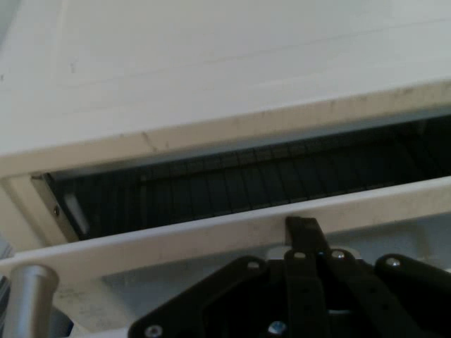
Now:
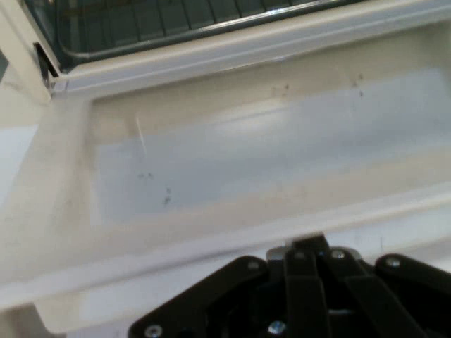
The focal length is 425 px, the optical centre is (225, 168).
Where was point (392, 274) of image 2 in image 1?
on the gripper
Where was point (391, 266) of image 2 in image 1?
on the gripper
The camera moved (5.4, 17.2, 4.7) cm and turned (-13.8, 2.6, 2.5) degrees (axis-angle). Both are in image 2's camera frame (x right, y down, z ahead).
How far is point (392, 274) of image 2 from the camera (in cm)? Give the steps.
Match in image 1: it moves with the camera, so can't triangulate
Depth ≈ 12.8 cm
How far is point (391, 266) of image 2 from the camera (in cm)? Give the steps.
Match in image 1: it moves with the camera, so can't triangulate
Depth ≈ 13.1 cm
